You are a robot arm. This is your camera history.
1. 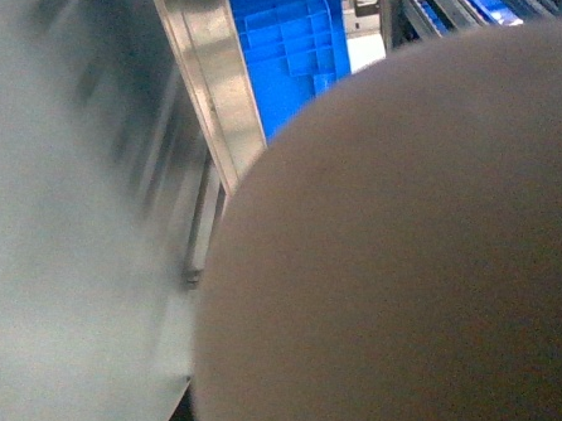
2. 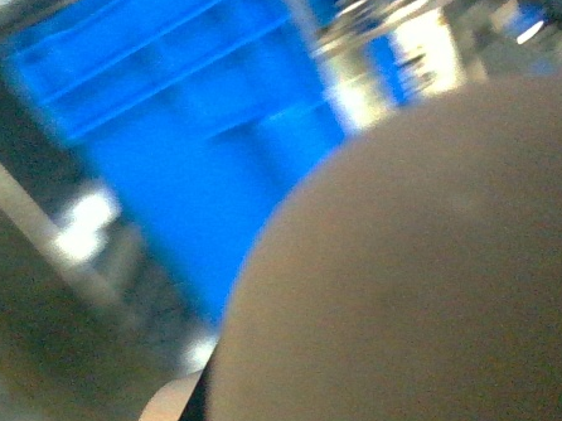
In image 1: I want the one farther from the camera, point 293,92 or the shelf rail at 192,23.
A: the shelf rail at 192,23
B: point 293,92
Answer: B
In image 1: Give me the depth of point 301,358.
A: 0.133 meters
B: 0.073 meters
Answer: B
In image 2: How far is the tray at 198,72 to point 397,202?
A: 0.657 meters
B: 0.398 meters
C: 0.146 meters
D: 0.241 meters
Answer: D
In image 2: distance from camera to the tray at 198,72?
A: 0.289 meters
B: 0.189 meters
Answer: A
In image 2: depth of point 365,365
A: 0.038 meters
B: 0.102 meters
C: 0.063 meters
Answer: C
